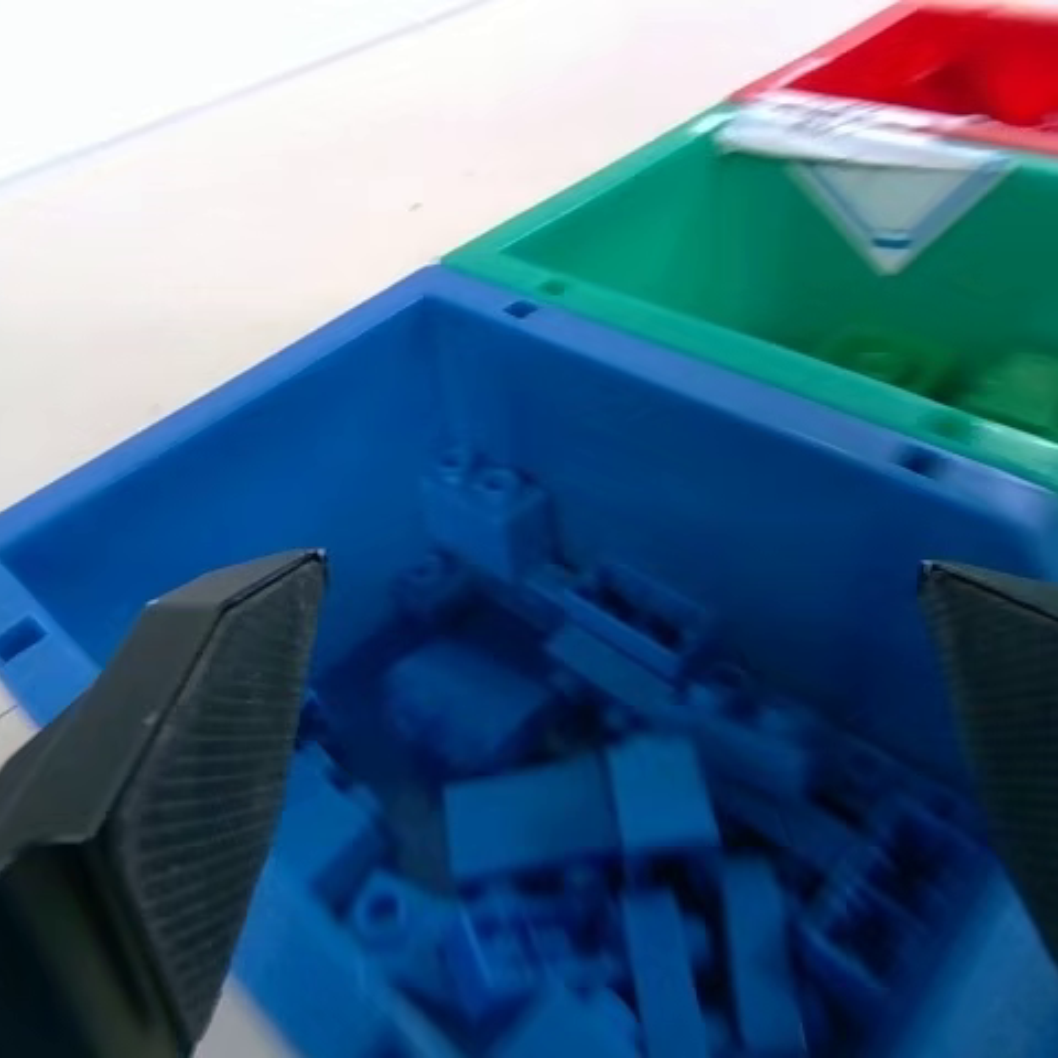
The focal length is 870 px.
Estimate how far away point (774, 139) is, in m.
0.254
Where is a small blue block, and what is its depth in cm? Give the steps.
Location: (543, 816)
Edges: (448, 835), (610, 804)
Apparent size = √((610 − 448)² + (835 − 804)²) = 165 px
Real size ≈ 3.2 cm
Depth = focal length × real size / apparent size = 870 × 3.2 / 165 = 16.9 cm
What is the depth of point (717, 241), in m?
0.261
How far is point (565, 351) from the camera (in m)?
0.181
